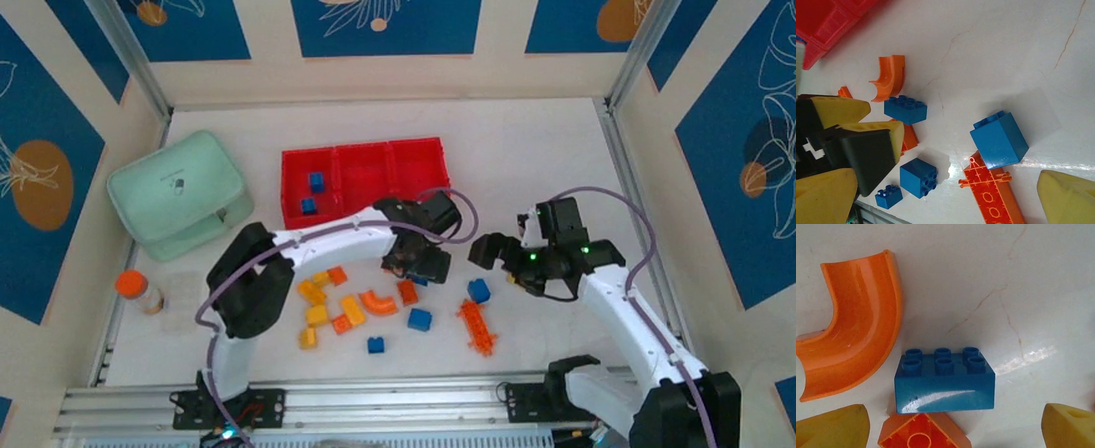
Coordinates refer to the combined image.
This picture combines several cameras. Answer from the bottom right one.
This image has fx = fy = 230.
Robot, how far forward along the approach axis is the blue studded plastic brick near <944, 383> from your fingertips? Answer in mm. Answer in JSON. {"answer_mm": 18}
